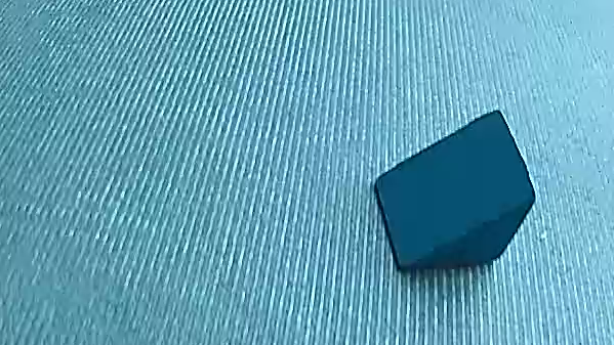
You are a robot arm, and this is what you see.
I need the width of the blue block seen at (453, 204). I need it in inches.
1.5 in
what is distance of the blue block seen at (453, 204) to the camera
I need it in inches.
5.8 in
